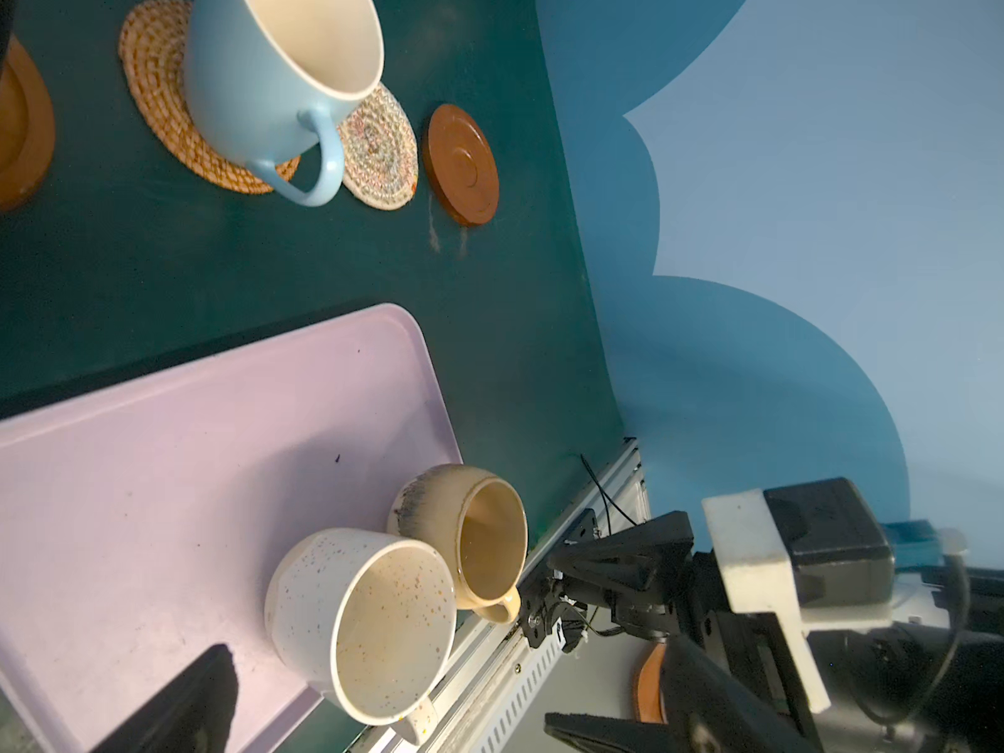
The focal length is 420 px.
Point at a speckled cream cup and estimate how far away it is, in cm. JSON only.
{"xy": [324, 610], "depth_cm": 21.9}
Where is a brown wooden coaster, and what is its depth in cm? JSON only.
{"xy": [457, 158], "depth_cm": 42.8}
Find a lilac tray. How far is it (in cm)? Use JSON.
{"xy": [101, 524], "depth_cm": 21.5}
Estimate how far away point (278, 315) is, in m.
0.290
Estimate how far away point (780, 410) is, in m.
0.594
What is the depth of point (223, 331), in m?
0.264
